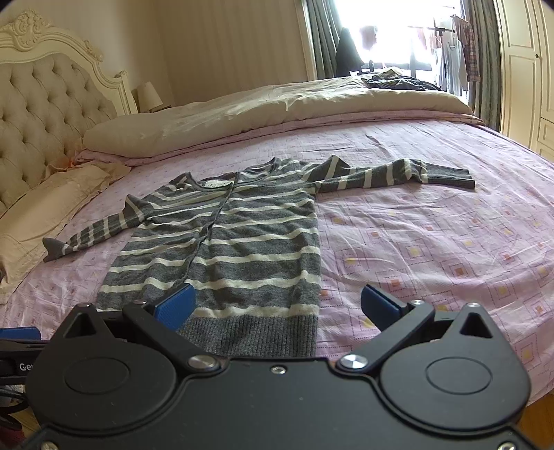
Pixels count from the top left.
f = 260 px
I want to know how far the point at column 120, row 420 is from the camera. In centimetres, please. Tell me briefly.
The camera is separated from the point at column 120, row 420 by 3.2 cm.
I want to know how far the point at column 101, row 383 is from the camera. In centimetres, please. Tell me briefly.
The camera is separated from the point at column 101, row 383 by 4.1 cm.
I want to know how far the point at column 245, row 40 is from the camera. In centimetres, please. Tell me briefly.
The camera is separated from the point at column 245, row 40 by 187.4 cm.
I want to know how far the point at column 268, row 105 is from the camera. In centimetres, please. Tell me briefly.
The camera is separated from the point at column 268, row 105 by 84.2 cm.
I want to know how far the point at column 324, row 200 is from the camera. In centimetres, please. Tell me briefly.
The camera is separated from the point at column 324, row 200 by 41.0 cm.
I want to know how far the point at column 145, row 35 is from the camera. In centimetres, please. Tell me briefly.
The camera is separated from the point at column 145, row 35 by 166.4 cm.
